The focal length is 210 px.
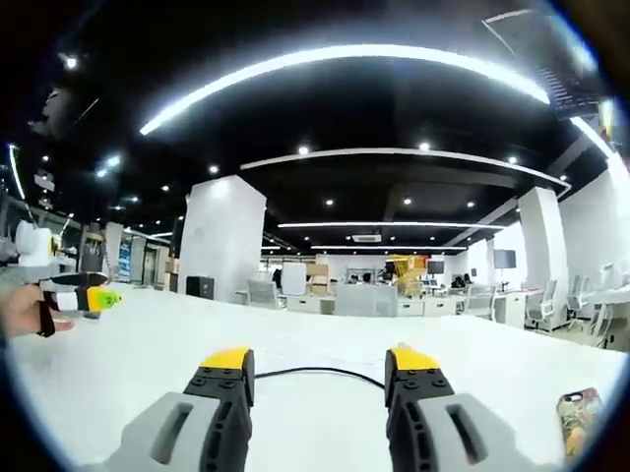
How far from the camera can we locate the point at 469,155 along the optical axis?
2.178 meters

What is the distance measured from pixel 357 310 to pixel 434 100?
2483 millimetres

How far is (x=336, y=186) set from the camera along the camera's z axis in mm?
4020

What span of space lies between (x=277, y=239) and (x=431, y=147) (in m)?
4.395

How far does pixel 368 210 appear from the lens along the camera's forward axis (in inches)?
195.89

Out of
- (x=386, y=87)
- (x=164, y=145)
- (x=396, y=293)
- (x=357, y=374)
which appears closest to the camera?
(x=357, y=374)

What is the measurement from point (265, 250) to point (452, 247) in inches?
222.70

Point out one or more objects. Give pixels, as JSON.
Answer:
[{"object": "black cable", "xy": [316, 369]}, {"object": "patterned case", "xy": [577, 414]}]

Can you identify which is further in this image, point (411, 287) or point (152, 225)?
point (152, 225)

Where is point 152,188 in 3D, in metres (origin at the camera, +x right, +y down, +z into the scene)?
(-3.905, -1.455, 3.570)

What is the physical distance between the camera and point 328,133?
8.626 ft

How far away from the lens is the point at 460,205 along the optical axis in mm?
4012

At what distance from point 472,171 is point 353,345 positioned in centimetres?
381.7

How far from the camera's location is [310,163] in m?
3.353

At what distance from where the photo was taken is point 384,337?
55.8 cm

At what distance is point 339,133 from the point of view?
2619 mm

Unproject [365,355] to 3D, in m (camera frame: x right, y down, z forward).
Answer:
(0.105, 0.232, 0.407)

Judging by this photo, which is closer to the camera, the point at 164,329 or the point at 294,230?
the point at 164,329
